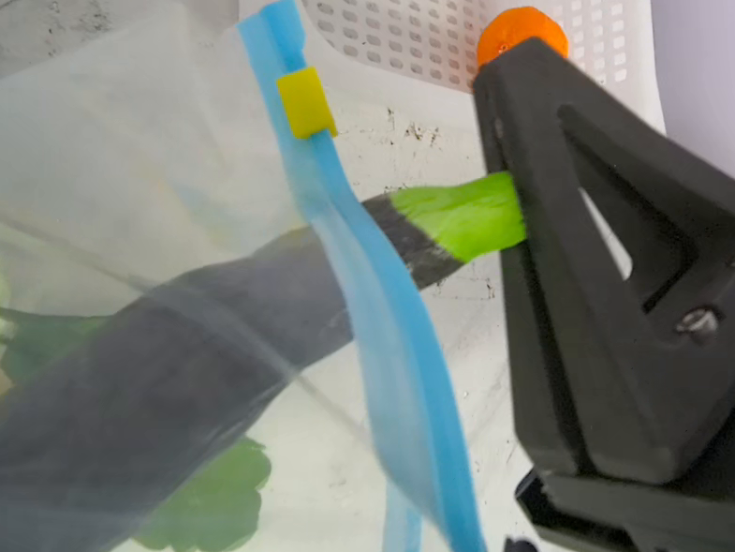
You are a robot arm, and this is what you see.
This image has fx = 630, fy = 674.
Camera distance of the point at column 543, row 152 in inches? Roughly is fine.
5
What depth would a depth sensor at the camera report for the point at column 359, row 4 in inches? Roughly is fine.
14
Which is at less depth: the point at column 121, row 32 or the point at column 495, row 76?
point at column 495, row 76
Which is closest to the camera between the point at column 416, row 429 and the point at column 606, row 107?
point at column 416, row 429
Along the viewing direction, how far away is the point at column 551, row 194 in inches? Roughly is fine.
5
